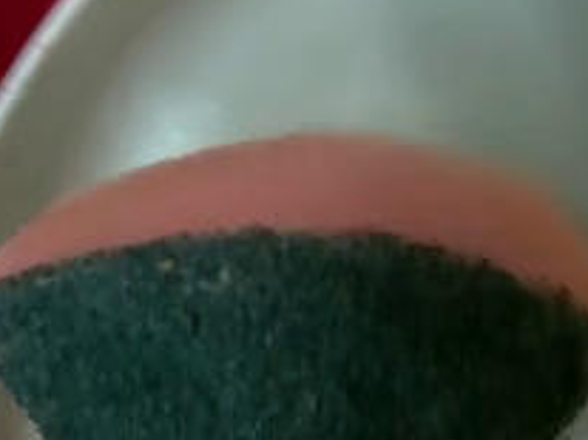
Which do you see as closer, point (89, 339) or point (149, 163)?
point (89, 339)

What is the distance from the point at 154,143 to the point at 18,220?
0.019 m

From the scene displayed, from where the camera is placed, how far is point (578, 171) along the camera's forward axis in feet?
0.404

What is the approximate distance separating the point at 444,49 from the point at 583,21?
0.71 inches

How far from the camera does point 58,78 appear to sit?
0.103m

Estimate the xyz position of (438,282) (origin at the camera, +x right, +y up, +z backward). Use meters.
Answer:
(0.012, -0.005, -0.074)

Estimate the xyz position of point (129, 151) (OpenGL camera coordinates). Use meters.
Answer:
(-0.020, 0.008, -0.113)

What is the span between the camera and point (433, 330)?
74 mm

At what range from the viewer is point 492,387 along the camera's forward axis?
0.076 m

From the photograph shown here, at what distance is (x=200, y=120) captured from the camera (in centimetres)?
11.5

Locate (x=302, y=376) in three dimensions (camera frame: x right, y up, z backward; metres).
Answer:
(0.001, -0.013, -0.074)

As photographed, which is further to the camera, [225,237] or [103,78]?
[103,78]

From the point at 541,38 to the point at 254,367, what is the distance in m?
0.065

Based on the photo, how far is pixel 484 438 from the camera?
0.255 feet

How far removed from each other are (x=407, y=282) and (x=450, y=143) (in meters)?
0.051

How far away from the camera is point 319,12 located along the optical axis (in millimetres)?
113

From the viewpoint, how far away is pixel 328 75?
0.116m

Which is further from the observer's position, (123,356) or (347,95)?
(347,95)

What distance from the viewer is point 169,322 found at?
0.076m
